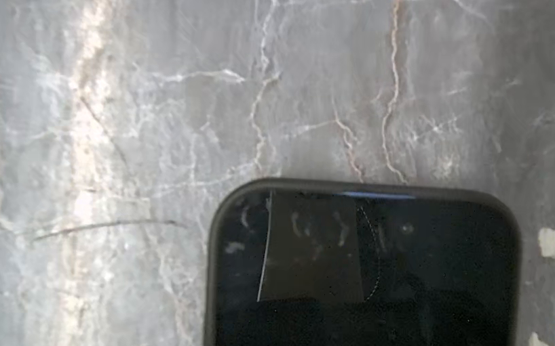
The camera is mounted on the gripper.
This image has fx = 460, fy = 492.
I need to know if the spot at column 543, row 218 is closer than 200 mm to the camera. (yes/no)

yes

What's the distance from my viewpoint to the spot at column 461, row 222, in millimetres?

about 111 mm

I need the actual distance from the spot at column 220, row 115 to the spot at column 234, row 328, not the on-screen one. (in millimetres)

about 48 mm

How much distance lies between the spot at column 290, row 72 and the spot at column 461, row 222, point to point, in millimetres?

about 56 mm

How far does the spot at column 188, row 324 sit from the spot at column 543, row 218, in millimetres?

about 96 mm

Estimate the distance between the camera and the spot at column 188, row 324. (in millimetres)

about 118 mm

